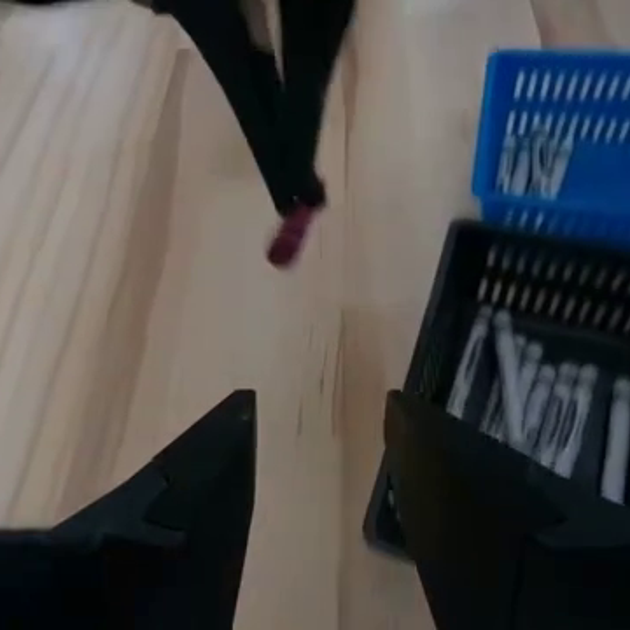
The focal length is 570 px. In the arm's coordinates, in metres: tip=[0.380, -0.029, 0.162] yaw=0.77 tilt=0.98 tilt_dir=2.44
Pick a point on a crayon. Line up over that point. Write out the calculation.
Crayon: at (289, 237)
Spot straight below the gripper: (361, 587)
Gap right in the picture ≈ -0.010 m
Gap up in the picture ≈ 0.066 m
Picture right, in the arm's axes = (cos(yaw), sin(yaw)) = (cos(0.77), sin(0.77)) = (0.718, 0.696)
Picture up, in the arm's axes = (-sin(yaw), cos(yaw)) = (-0.696, 0.718)
Move = gap right × picture right + gap up × picture up = -0.010 × (0.718, 0.696) + 0.066 × (-0.696, 0.718) = (-0.053, 0.040) m
New position = tip + move = (0.380, -0.029) + (-0.053, 0.040) = (0.327, 0.011) m
Length of the move = √((-0.053)² + 0.040²) = 0.066 m
Lined up before moving (within 0.02 m)? 0.066 ≥ 0.02, so no
